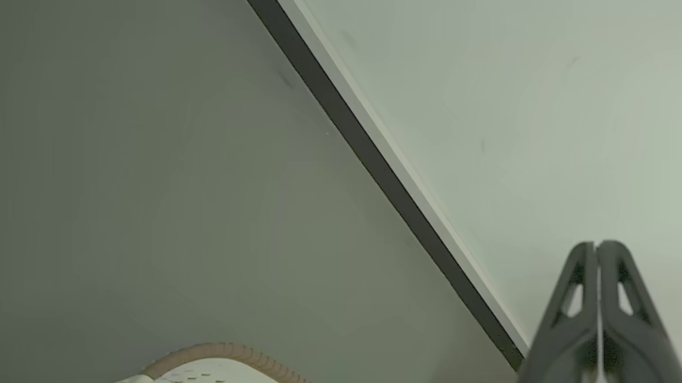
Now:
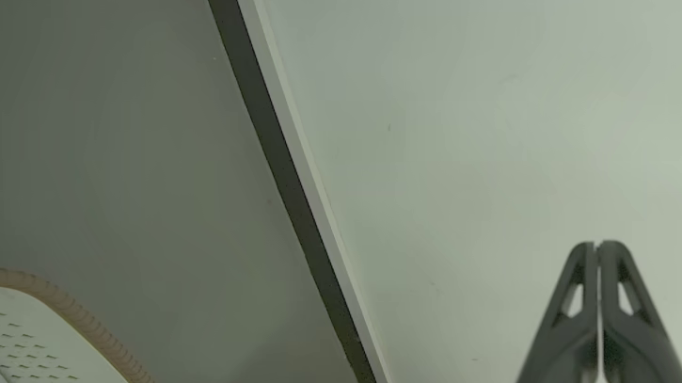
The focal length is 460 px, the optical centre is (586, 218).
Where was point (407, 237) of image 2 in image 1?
[529, 241]
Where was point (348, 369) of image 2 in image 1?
[513, 374]
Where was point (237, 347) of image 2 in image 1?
[415, 373]
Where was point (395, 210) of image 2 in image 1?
[511, 219]
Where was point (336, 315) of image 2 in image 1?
[489, 328]
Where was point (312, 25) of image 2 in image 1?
[392, 74]
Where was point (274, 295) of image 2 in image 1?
[432, 322]
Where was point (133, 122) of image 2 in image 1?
[279, 204]
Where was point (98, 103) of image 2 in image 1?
[248, 195]
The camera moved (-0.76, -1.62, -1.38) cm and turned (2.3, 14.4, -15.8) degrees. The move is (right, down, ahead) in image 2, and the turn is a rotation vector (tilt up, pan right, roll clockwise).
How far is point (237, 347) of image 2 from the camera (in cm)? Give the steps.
Same point in image 1: (415, 373)
Lens distortion: too large to triangulate
Estimated depth ≈ 64.1 cm
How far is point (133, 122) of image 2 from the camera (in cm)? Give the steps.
Same point in image 1: (279, 204)
Lens distortion: too large to triangulate
Estimated depth ≈ 48.4 cm
